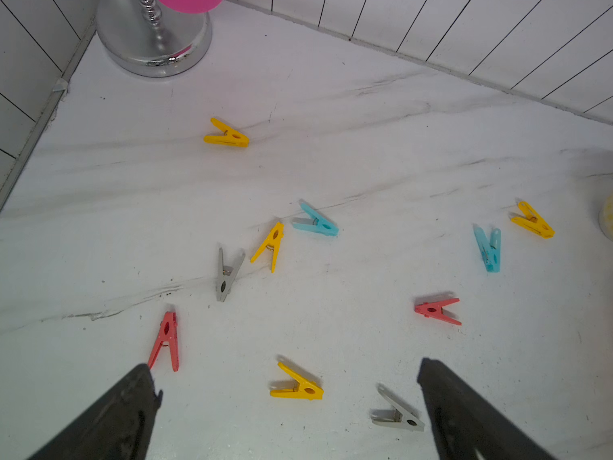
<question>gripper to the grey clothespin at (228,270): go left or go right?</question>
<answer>Confirmed: left.</answer>
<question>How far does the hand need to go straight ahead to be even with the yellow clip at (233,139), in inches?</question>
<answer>Estimated 11.4 inches.</answer>
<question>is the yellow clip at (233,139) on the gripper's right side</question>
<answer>no</answer>
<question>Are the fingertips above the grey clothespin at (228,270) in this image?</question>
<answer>No.</answer>
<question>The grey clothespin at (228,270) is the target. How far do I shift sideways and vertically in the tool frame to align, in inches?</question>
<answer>Shift 2.3 inches to the left and 4.2 inches down.</answer>
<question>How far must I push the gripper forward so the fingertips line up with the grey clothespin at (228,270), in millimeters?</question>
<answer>Around 195 millimeters to go.</answer>
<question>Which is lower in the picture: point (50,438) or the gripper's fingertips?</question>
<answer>In the picture, point (50,438) appears lower than the gripper's fingertips.</answer>
